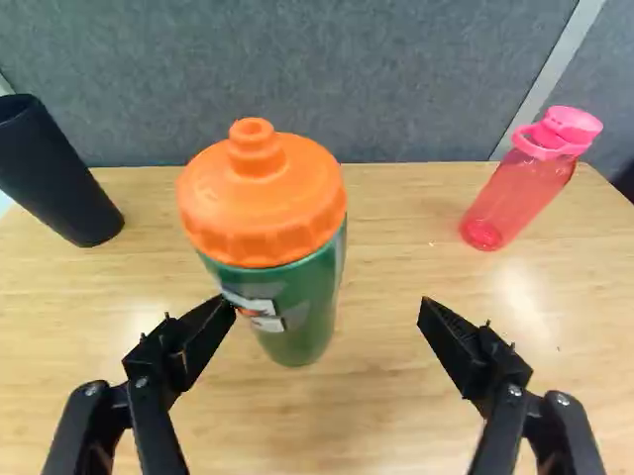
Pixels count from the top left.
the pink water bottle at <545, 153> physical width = 6.5 cm
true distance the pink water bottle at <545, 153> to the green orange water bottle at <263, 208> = 25.5 cm
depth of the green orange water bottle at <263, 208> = 7.6 cm
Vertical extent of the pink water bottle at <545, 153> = 16.6 cm
